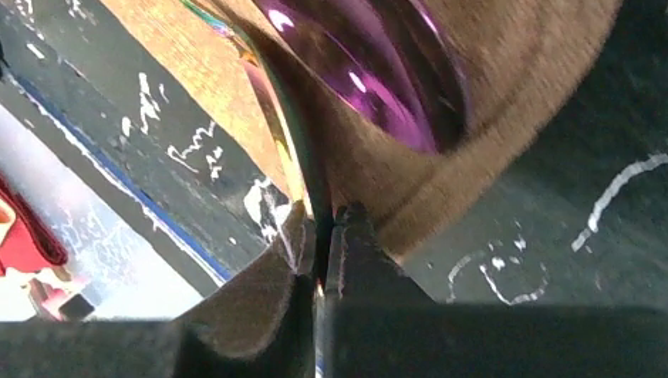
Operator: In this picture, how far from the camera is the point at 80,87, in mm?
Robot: around 315 mm
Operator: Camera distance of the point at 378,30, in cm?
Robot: around 9.7 cm
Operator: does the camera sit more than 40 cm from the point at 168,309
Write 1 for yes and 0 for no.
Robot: 1
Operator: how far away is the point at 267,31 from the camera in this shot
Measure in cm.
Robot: around 13.6 cm
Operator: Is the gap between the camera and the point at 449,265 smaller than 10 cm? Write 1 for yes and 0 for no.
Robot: 0
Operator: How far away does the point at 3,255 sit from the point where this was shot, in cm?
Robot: around 68.8 cm
